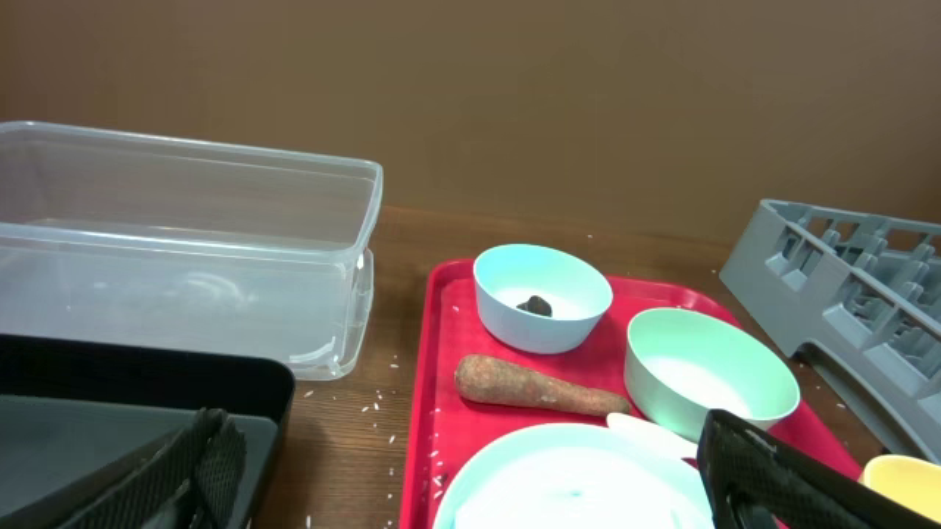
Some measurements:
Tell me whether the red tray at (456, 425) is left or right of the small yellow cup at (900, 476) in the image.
left

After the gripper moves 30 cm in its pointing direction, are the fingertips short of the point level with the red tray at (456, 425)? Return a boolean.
false

